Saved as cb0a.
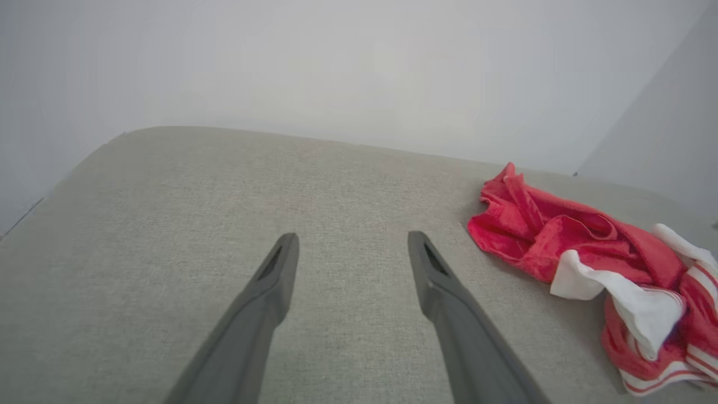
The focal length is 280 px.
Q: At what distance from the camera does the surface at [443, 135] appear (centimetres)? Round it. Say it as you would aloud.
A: sixty-two centimetres
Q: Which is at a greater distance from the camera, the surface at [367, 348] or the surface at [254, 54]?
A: the surface at [254, 54]
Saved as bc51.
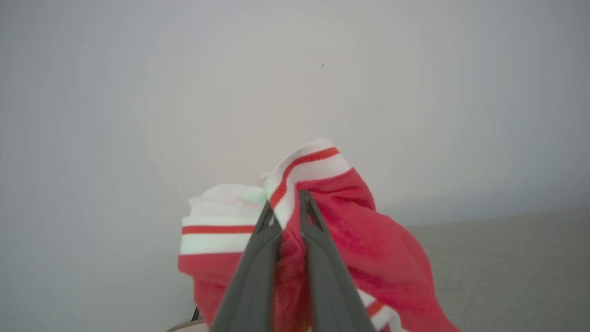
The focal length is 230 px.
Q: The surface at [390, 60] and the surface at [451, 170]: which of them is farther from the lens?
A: the surface at [451, 170]
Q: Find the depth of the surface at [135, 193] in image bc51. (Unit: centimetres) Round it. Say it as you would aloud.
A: forty-eight centimetres
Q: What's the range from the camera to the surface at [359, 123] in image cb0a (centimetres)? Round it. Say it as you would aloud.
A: fifty-seven centimetres
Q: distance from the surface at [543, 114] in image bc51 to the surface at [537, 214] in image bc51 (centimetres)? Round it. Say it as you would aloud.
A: twenty-nine centimetres
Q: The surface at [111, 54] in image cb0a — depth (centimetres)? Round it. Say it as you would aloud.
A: forty-three centimetres
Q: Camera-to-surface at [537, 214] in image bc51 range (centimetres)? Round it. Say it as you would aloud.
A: fifty-four centimetres
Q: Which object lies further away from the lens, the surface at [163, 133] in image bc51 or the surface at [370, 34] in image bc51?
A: the surface at [163, 133] in image bc51
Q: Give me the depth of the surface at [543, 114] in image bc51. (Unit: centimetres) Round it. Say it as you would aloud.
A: forty-one centimetres
